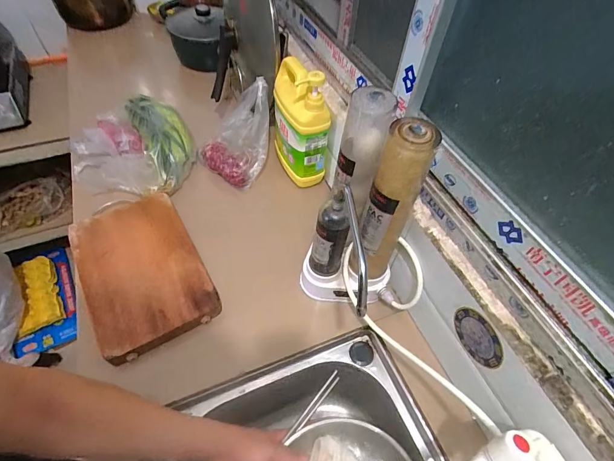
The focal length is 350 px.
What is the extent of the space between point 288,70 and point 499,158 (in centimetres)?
40.7

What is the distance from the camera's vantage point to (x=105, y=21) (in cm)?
106.3

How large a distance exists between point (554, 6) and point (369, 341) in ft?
1.579

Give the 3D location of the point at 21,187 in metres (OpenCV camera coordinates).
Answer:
(-1.030, -0.156, 1.262)

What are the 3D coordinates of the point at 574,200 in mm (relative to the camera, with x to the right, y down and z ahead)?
(261, -29, 343)

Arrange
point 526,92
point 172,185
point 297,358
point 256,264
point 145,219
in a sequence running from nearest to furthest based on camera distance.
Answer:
point 526,92 < point 297,358 < point 145,219 < point 172,185 < point 256,264

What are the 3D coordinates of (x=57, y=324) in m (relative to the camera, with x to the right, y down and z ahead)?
(-0.891, 0.334, 1.249)

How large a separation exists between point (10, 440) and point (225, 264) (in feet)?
2.825

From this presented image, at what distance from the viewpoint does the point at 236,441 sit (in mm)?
437

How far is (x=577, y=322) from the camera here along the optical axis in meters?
0.369

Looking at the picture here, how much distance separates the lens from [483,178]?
0.436 meters

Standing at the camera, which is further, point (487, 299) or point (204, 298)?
point (204, 298)

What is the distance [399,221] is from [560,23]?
9.73 inches

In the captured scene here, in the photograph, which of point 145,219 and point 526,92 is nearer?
point 526,92

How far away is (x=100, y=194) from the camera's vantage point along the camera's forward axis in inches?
27.49

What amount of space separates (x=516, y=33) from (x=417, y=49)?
0.104 metres

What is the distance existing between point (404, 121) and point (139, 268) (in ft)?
1.522

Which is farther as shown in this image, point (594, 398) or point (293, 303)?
point (293, 303)

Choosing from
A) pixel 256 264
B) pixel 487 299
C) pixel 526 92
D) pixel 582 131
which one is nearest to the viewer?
pixel 582 131

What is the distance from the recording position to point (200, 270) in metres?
0.584

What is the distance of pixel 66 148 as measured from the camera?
3.349 feet

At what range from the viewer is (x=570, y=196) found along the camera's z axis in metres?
0.345

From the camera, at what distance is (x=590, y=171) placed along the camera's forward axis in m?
0.320
